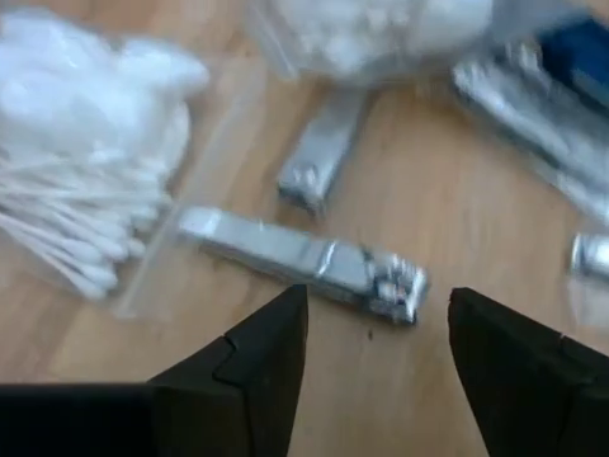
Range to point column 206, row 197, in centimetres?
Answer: It's 14.2 centimetres away.
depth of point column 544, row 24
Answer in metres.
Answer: Roughly 0.130 metres.
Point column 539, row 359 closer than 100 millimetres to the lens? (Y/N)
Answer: Y.
